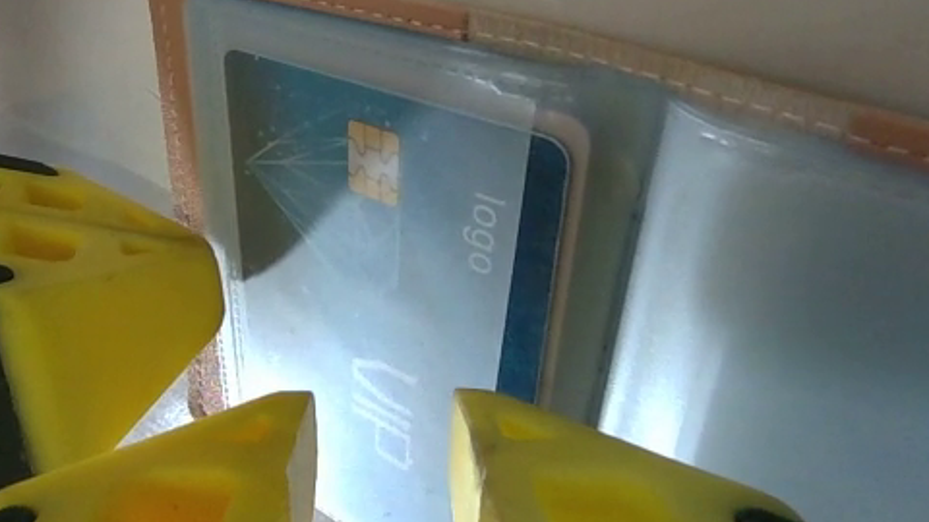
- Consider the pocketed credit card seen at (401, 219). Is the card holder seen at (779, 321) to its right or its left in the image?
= right
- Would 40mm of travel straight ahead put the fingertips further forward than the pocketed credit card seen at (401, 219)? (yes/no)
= yes
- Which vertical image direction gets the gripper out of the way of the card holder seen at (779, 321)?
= down
